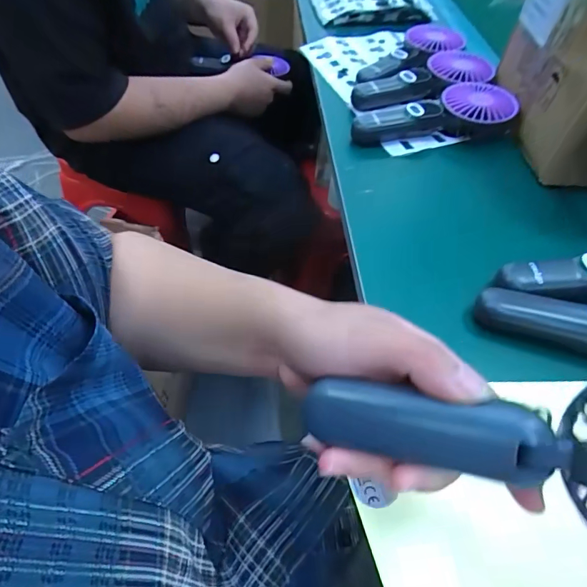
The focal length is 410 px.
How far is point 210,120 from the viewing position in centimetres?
70.6

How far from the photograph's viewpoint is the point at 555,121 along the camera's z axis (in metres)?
0.396

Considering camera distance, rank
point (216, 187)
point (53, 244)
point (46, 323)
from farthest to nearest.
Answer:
point (216, 187)
point (53, 244)
point (46, 323)

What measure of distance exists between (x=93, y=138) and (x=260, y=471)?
1.863 ft

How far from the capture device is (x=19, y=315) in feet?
0.584

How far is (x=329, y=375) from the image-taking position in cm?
20.2

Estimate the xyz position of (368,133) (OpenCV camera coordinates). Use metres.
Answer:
(0.085, -0.182, 0.462)

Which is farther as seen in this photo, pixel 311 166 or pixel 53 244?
pixel 311 166

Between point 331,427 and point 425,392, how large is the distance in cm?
4.9

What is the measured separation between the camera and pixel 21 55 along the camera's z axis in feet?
1.793

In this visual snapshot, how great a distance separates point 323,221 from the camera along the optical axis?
76.3 centimetres

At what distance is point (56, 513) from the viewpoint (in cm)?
14.9

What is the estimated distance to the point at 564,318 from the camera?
0.308 metres

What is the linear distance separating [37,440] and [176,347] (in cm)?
13.9

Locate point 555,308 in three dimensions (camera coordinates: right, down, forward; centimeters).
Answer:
(20.2, 1.2, 31.4)

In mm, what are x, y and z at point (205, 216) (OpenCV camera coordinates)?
(-167, -147, 773)

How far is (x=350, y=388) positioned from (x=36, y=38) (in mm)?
624

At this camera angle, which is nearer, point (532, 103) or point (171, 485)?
point (171, 485)

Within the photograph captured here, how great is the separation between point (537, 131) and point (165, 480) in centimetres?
46.1

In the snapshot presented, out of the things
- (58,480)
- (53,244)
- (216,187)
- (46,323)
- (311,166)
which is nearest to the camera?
(58,480)

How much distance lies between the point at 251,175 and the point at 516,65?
1.353 feet

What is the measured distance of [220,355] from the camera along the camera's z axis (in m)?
0.271

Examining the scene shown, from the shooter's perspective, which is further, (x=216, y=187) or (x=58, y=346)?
(x=216, y=187)
